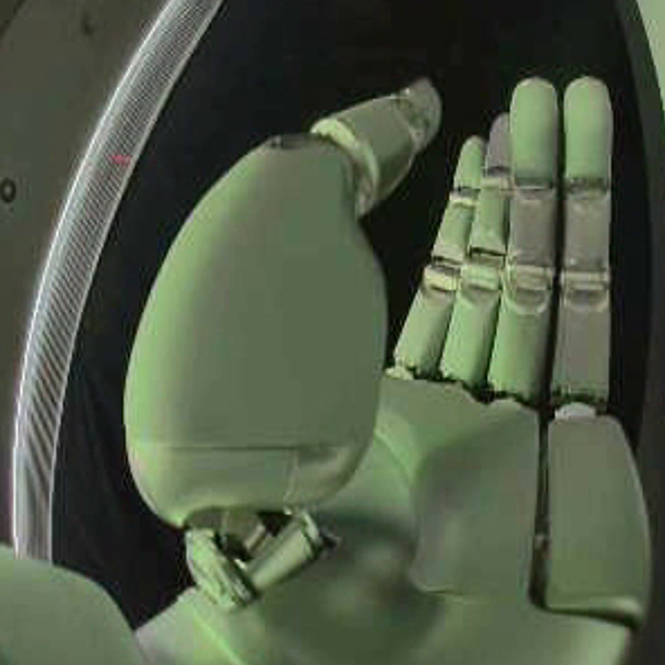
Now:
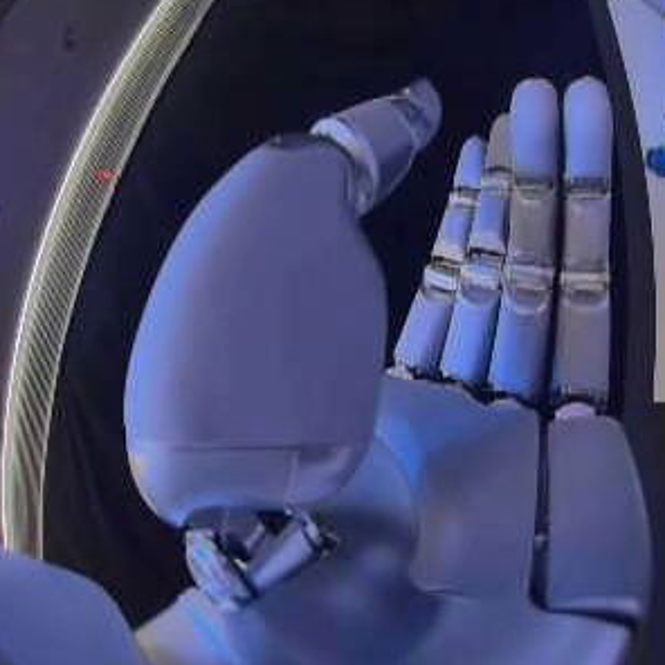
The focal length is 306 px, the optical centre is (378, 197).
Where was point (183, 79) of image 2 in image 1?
[200, 66]
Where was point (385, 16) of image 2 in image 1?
[403, 2]
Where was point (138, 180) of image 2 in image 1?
[154, 166]
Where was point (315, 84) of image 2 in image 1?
[332, 70]
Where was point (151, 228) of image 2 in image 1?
[167, 212]
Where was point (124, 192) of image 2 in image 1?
[141, 177]
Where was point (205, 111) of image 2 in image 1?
[222, 97]
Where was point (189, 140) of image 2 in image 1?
[206, 126]
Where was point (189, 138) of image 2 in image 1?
[206, 124]
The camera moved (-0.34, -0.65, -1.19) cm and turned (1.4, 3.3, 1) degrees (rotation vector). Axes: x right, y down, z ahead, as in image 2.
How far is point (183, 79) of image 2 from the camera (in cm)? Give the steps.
Same point in image 1: (200, 66)
Lens distortion: too large to triangulate
Depth by eye ≈ 106.4 cm
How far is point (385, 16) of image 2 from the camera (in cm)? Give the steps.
Same point in image 1: (403, 2)
Lens distortion: too large to triangulate
Depth by eye ≈ 88.2 cm
